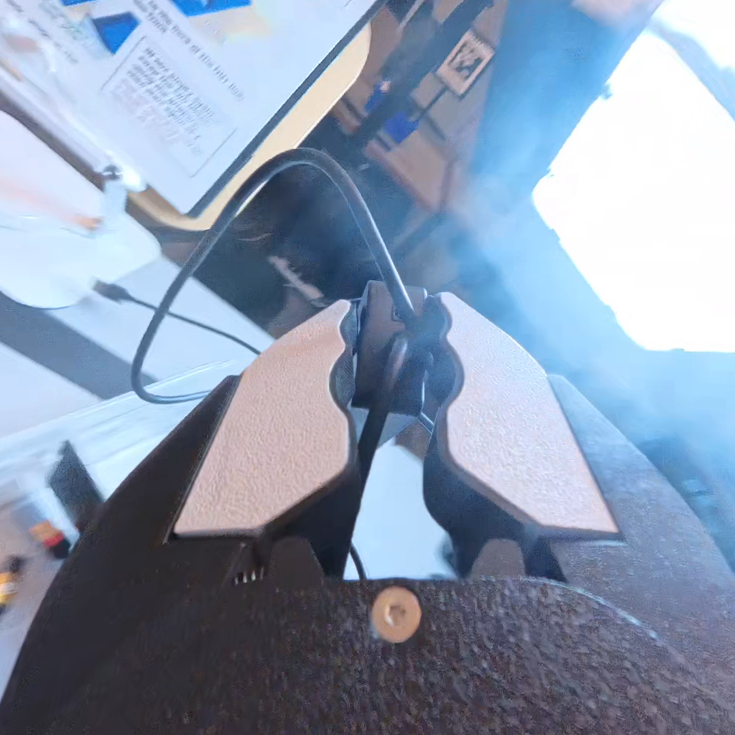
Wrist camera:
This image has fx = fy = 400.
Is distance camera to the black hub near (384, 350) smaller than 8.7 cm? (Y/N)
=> N
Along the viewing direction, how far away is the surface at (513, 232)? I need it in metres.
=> The depth is 0.431 m.
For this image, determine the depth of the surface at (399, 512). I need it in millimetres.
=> The depth is 574 mm.
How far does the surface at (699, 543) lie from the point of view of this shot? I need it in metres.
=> 0.060 m.
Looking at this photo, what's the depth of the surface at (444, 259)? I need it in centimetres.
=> The camera is 193.3 cm from the surface at (444, 259).
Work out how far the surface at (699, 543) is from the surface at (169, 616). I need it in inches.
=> It comes to 2.9 in.
